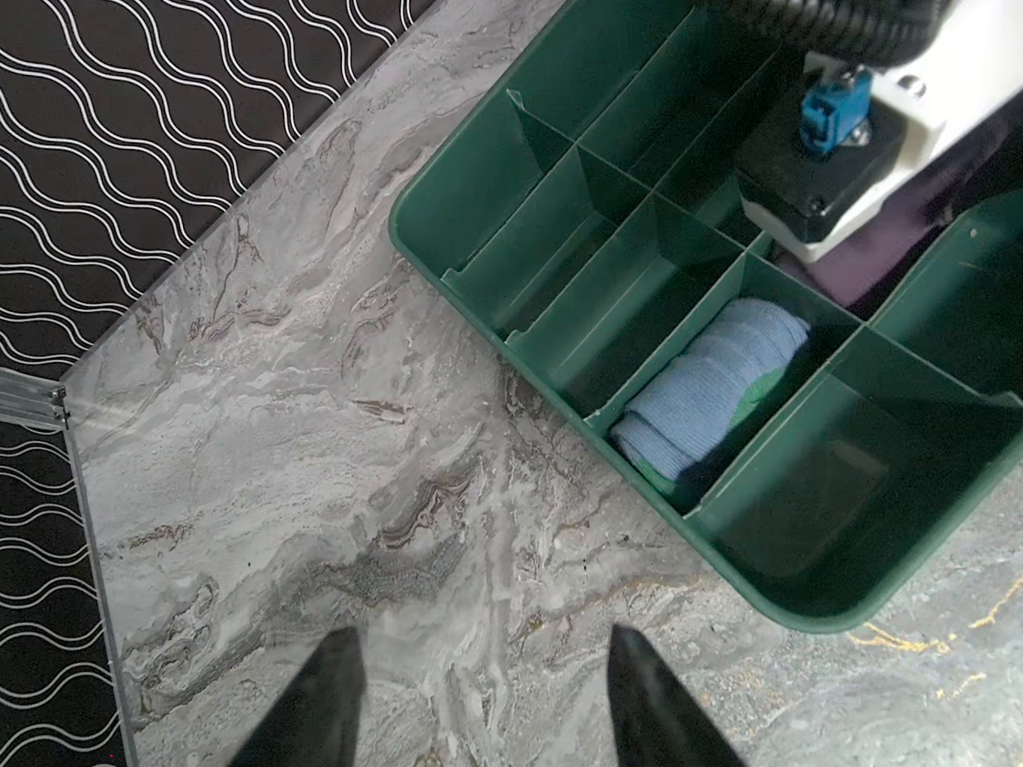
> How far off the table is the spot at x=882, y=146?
0.169 m
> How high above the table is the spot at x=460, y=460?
0.000 m
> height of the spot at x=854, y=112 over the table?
0.173 m
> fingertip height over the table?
0.214 m
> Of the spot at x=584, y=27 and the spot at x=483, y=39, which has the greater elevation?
the spot at x=584, y=27
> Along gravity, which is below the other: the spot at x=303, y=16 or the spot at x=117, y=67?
the spot at x=303, y=16
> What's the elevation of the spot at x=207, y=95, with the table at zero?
0.065 m
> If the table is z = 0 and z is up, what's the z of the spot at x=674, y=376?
0.061 m
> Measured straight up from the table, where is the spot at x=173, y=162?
0.047 m
